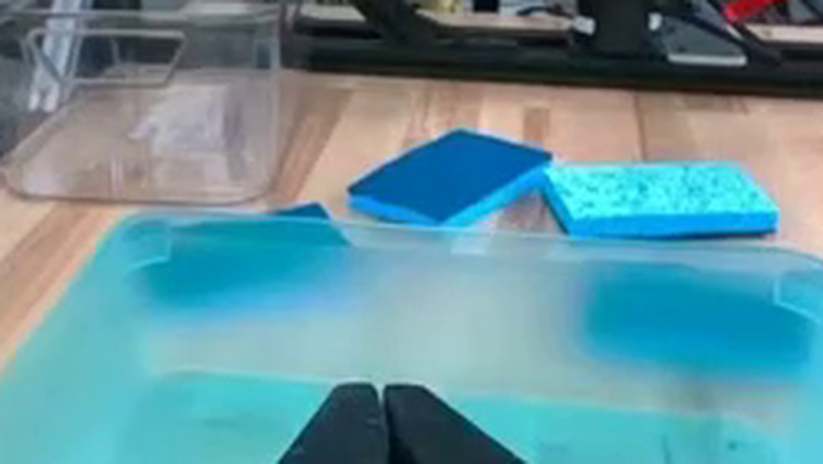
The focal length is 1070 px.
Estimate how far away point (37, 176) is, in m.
0.581
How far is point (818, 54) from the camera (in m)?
0.728
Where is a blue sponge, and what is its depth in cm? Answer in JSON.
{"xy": [610, 199], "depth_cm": 53.4}
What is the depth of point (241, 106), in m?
0.537
